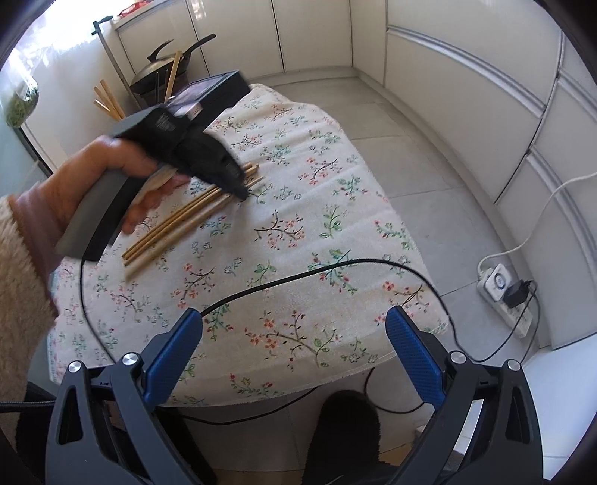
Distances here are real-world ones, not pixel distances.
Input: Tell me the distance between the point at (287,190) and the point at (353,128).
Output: Around 67.3 centimeters.
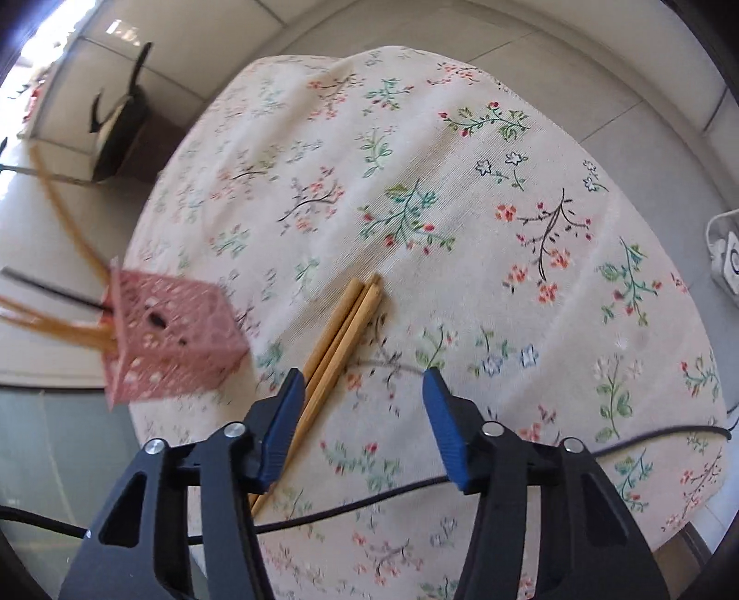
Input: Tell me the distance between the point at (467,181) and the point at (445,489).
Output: Around 16.9 centimeters.
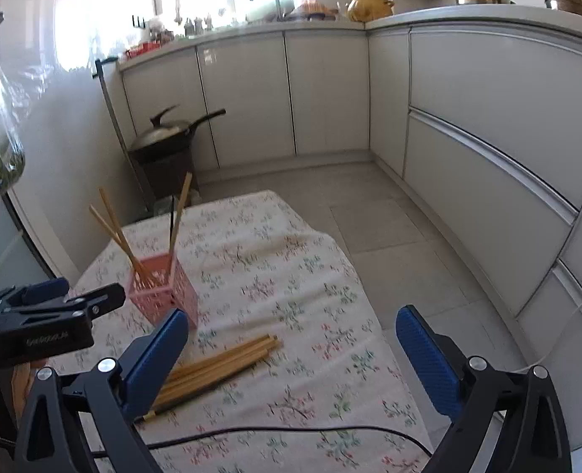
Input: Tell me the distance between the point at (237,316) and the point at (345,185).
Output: Around 97.3 centimeters.
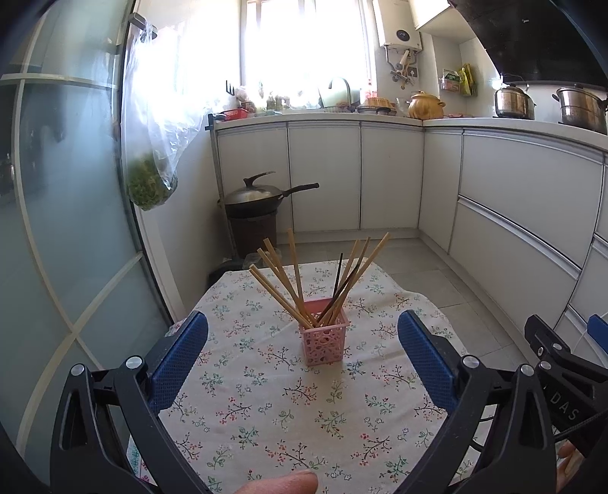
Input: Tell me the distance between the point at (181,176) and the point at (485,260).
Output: Around 129.0 centimeters.
